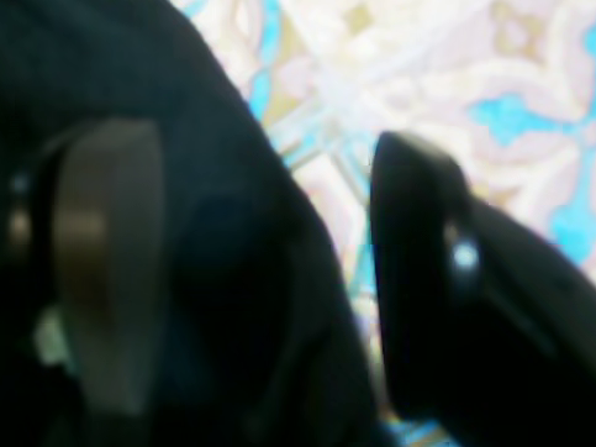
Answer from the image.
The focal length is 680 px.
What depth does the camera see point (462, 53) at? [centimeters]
16.8cm
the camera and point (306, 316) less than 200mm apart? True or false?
True
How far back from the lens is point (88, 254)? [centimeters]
8.1cm
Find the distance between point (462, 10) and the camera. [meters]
0.170m
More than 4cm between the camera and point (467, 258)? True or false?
True
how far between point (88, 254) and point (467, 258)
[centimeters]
4.6cm
